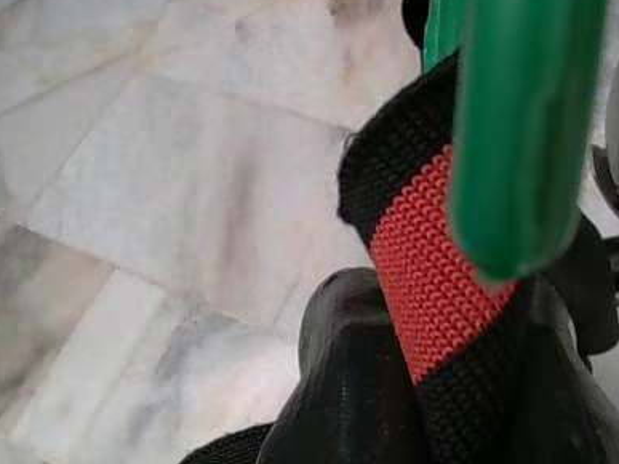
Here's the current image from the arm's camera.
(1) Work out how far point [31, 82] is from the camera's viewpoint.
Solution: Somewhere near 48.9 in.
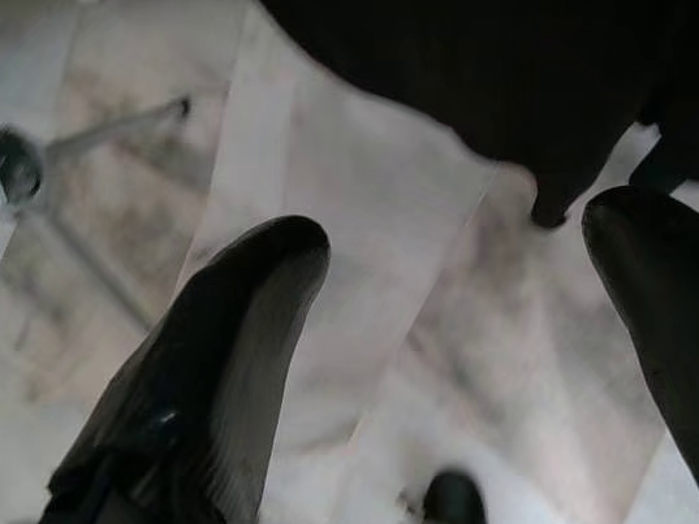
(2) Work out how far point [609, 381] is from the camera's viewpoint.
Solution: Somewhere near 23.7 in.
